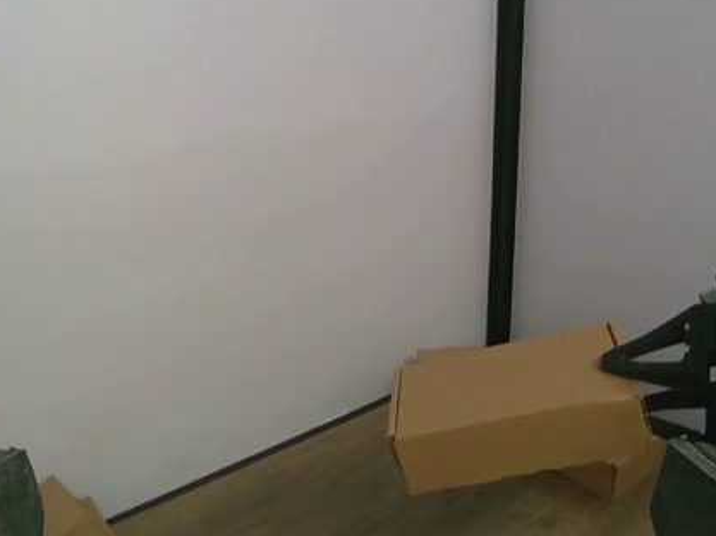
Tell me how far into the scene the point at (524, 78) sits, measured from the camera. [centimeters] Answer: Along the camera's viewing axis, the point at (524, 78) is 100.8 cm out.
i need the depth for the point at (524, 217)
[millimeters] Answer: Seen from the camera, the point at (524, 217) lies at a depth of 1069 mm.
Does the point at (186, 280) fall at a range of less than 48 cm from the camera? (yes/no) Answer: no
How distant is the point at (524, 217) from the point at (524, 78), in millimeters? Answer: The point at (524, 78) and the point at (524, 217) sit about 215 mm from each other.
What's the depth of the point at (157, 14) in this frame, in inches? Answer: The point at (157, 14) sits 26.7 in from the camera.
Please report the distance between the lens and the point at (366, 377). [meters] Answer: The range from the camera to the point at (366, 377) is 0.997 m.
